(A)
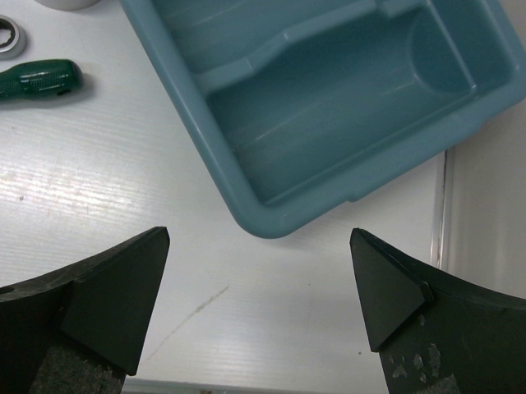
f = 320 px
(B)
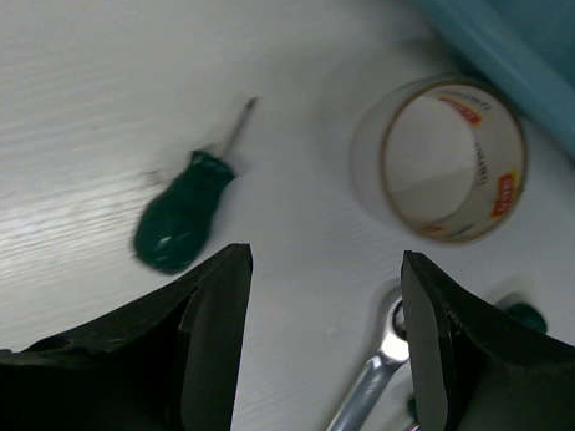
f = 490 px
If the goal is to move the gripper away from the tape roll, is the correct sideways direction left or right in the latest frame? Left
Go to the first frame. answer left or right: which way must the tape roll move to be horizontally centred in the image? Right
